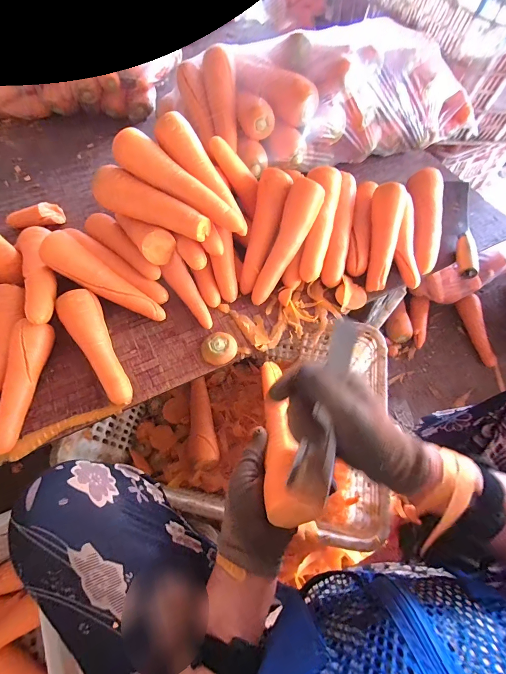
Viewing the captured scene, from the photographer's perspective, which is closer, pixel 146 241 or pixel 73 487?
pixel 73 487

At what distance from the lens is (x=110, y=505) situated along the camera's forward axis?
32.9 cm

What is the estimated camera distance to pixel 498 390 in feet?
2.672

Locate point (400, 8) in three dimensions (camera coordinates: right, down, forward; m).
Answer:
(0.367, -0.816, 0.773)

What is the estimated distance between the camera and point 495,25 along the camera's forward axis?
0.584 m

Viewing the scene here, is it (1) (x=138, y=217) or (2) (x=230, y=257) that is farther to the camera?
(2) (x=230, y=257)

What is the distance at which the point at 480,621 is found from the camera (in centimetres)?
24.2

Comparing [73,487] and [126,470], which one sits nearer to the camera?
[73,487]

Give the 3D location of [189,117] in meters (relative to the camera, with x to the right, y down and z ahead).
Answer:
(-0.111, -0.382, 0.542)

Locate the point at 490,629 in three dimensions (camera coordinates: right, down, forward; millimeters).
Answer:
(181, 222, 236)

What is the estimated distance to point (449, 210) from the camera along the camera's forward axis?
0.619 metres

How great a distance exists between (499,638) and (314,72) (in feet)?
2.364

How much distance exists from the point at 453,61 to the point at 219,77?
1.730ft

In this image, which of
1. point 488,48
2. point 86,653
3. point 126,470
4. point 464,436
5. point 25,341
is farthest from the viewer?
point 488,48

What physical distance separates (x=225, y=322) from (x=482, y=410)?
0.430 meters

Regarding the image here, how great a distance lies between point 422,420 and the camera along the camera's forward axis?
64.8 cm

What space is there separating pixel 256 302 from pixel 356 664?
42.4 centimetres

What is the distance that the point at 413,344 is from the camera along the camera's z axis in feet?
2.846

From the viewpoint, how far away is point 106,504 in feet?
1.076

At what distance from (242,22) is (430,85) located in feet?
2.910

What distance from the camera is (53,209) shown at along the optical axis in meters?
0.597

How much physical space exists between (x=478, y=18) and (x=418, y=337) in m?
0.668

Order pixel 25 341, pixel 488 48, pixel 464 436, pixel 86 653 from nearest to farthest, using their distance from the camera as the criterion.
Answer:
pixel 86 653 < pixel 25 341 < pixel 464 436 < pixel 488 48
